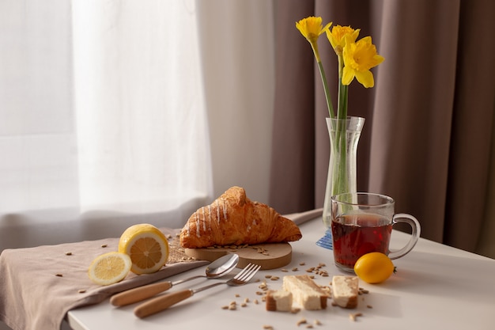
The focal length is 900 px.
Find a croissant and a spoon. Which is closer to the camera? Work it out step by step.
Croissant: pixel (236, 223), depth: about 130.2 cm
Spoon: pixel (165, 286), depth: about 113.2 cm
Comparison: 113.2 < 130.2
Closer to the camera: spoon
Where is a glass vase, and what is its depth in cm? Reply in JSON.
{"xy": [340, 165], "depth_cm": 135.7}
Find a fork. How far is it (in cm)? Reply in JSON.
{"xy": [190, 292], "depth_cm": 112.1}
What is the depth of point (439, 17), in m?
1.691
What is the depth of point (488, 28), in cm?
170.1
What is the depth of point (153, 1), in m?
1.780
